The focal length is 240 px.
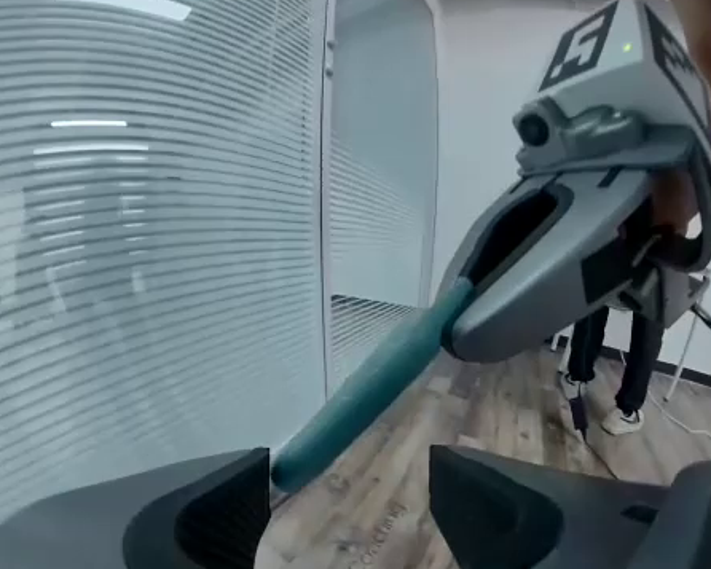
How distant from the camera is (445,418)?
749mm

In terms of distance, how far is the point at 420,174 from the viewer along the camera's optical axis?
1.326m

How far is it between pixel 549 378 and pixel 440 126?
1709mm

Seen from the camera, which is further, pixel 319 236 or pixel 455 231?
pixel 455 231

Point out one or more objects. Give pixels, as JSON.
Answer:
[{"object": "teal grip", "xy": [369, 389]}]

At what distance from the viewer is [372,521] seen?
38.7 cm

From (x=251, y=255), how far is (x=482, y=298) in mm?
511

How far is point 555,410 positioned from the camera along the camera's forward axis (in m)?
0.733

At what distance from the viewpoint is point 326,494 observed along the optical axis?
46.1 centimetres

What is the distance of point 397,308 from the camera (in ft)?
4.014

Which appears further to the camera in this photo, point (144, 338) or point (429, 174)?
point (429, 174)

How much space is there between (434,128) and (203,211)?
163.5 centimetres

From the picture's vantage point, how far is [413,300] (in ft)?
4.675

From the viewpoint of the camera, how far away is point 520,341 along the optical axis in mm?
81

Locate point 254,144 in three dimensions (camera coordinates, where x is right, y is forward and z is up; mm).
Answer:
(-218, 492, 318)

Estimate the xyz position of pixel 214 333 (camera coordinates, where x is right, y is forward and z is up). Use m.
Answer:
(-0.292, 0.446, -0.093)

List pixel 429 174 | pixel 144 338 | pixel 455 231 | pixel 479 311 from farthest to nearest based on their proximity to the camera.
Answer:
pixel 455 231, pixel 429 174, pixel 144 338, pixel 479 311

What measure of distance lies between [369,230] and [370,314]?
33.5cm
